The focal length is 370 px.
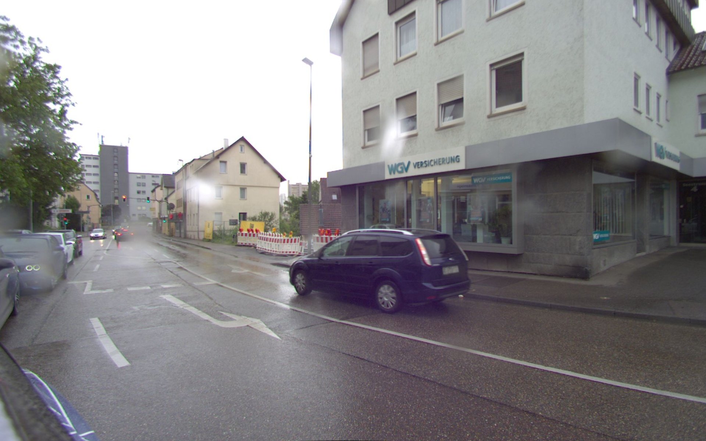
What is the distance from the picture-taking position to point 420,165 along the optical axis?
39.0 ft

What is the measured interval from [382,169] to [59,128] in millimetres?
28425

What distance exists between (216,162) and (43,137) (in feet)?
61.8

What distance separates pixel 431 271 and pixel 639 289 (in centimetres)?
496

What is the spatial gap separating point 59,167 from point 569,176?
29902 mm

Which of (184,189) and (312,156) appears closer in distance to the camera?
(312,156)

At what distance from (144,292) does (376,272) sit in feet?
19.6

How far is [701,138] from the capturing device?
45.0 ft

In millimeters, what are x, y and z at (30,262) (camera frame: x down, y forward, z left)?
(1012, 8770, 7576)

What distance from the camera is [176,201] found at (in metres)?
56.4

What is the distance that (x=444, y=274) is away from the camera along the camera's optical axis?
19.1 ft

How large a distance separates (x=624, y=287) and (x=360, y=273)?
569 cm

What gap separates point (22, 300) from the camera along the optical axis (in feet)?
27.4

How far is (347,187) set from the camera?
52.1 feet

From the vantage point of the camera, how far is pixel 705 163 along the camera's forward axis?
42.7ft

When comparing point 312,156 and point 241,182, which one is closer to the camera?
point 312,156

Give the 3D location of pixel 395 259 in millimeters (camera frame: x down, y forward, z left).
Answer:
(704, 6578, -855)

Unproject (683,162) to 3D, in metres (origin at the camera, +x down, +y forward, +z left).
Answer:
(-2.04, 13.52, -12.37)

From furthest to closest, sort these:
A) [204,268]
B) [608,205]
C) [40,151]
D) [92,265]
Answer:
[204,268], [40,151], [92,265], [608,205]

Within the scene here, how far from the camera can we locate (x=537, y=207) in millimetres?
9601

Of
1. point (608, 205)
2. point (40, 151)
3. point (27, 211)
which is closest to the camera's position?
point (608, 205)

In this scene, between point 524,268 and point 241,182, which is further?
point 241,182

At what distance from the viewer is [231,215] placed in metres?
42.4
